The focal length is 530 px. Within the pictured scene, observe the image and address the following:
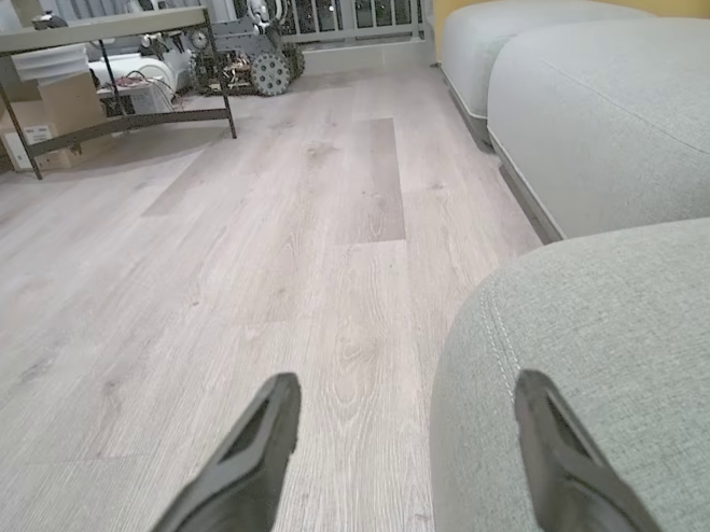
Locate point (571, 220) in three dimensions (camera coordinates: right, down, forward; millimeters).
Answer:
(340, -71, 824)

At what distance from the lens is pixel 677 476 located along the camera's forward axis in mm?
181

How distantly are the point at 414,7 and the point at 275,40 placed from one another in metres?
1.018

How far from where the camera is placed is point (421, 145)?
1865 mm

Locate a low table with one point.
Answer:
(112, 33)

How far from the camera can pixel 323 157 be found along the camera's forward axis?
6.107ft

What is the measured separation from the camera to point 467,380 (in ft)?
0.979

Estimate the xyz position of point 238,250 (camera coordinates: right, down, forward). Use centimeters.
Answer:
(-26.5, -3.3, 128.5)

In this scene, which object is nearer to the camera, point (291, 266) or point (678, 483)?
point (678, 483)

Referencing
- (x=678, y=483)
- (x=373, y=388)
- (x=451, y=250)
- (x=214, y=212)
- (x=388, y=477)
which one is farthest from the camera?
(x=214, y=212)

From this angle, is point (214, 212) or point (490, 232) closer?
point (490, 232)

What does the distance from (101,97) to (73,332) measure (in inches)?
65.79

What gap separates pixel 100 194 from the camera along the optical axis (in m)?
1.809

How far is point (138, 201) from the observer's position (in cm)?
168.3

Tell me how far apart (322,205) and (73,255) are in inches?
24.62

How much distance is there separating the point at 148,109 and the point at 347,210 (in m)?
1.642

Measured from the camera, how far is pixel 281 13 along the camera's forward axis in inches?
122.02

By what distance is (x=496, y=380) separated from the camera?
0.272m
